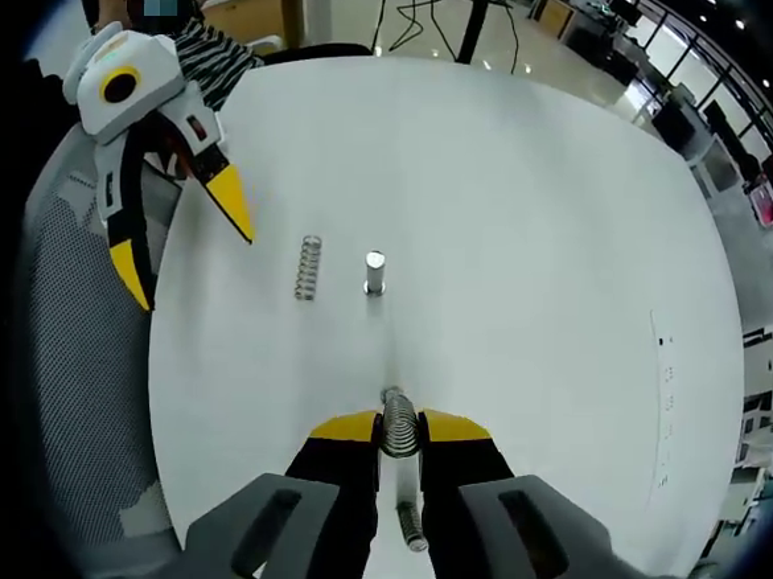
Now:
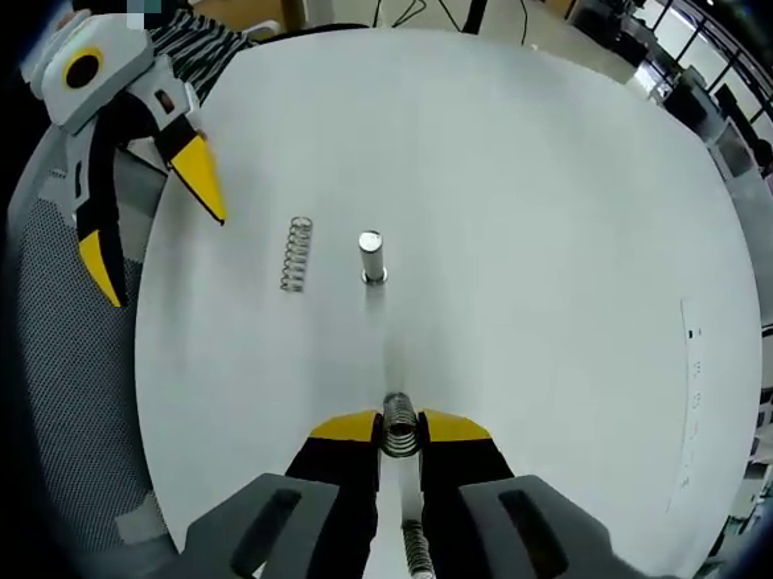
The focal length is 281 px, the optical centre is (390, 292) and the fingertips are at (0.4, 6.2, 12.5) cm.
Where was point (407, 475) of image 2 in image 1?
[406, 473]
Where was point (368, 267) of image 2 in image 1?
[370, 280]
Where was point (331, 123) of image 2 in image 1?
[336, 150]
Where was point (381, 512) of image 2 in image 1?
[380, 511]
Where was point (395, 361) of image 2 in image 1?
[394, 365]
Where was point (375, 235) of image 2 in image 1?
[379, 255]
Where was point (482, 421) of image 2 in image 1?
[481, 421]
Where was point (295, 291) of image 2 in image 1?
[306, 299]
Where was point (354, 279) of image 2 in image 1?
[357, 290]
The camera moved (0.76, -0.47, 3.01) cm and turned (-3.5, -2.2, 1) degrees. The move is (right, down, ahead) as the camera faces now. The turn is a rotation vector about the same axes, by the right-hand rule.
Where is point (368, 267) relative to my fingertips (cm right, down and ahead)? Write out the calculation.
In image 1: (370, 280)
Lens distortion: too large to triangulate
Depth ≈ 15.7 cm
Right of the camera = (x − centre x) × depth ÷ focal length = (368 − 390) × 15.7 ÷ 281 = -1.2 cm
Down from the camera = (y − centre y) × depth ÷ focal length = (267 − 292) × 15.7 ÷ 281 = -1.4 cm
From the fingertips = (right, down, depth) − fingertips = (-1.2, -1.4, 15.7) − (0.4, 6.2, 12.5) = (-1.6, -7.6, 3.2) cm
Is that point where the fingertips would close? no
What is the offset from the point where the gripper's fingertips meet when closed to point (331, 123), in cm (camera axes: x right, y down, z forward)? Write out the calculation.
In image 1: (336, 150)
Lens distortion: too large to triangulate
Depth ≈ 22.2 cm
Right of the camera ≈ -5.5 cm
Down from the camera ≈ -15.6 cm
From the fingertips = (right, down, depth) − fingertips = (-5.5, -15.6, 22.2) − (0.4, 6.2, 12.5) = (-5.9, -21.8, 9.7) cm
Is that point where the fingertips would close? no
